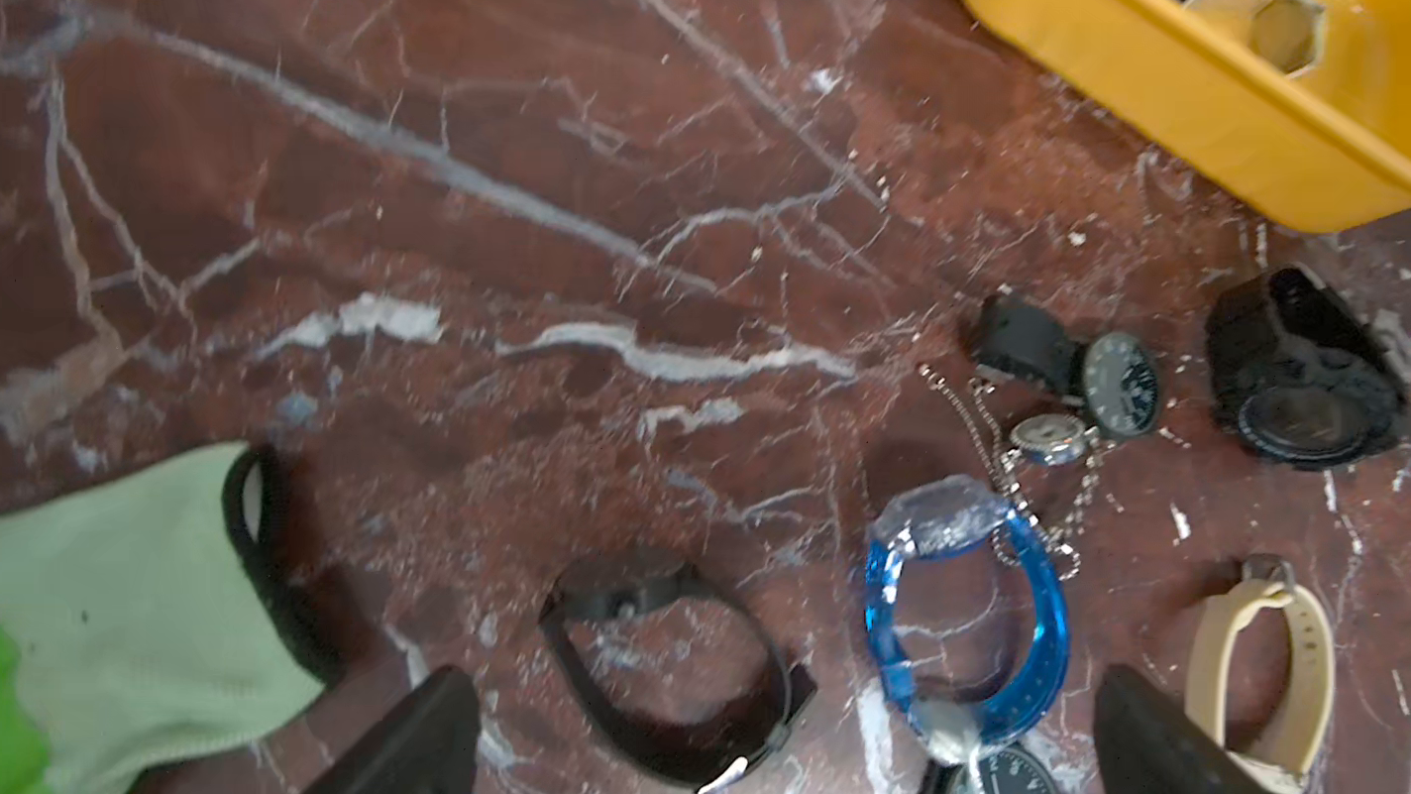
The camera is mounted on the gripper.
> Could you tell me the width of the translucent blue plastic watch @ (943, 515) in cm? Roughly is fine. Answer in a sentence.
That'd be about 7 centimeters.
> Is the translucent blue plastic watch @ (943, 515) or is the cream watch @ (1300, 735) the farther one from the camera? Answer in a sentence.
I'd go with the cream watch.
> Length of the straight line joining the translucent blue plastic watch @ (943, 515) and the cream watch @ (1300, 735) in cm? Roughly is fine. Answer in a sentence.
My estimate is 16 centimeters.
